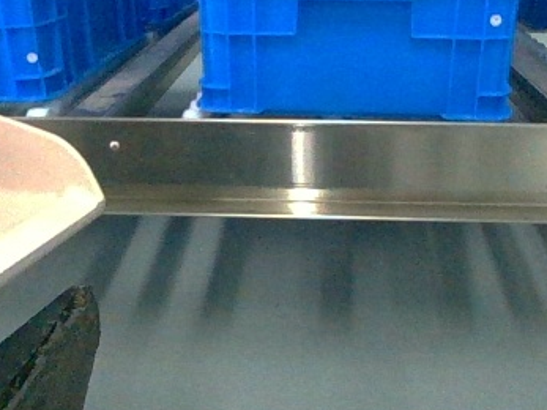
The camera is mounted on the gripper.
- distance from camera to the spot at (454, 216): 23.4 in.
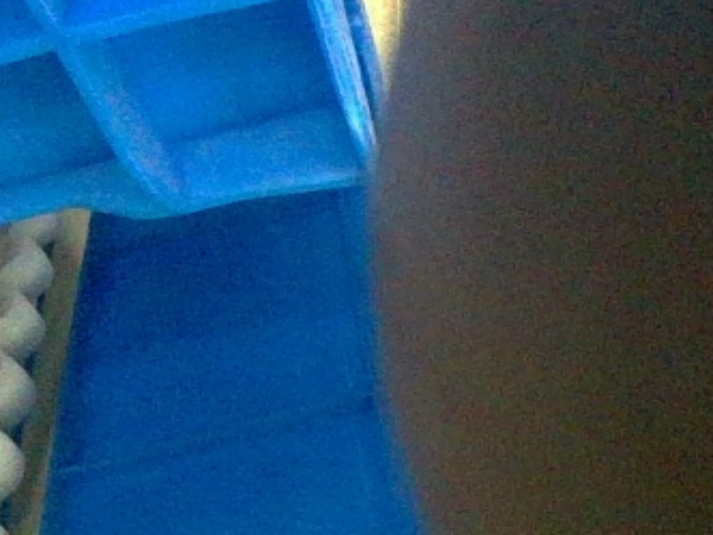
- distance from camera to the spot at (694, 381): 1.8 in.
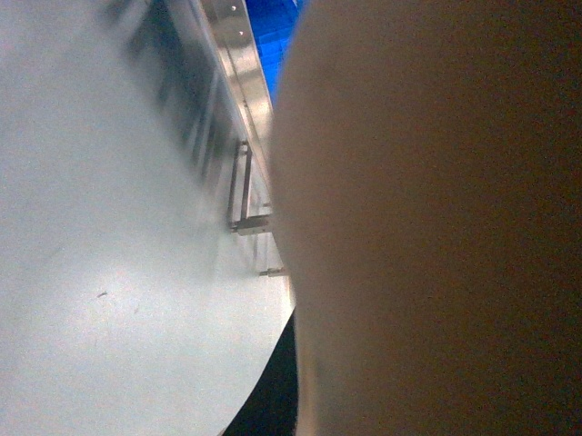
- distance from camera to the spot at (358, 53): 2.4 in.
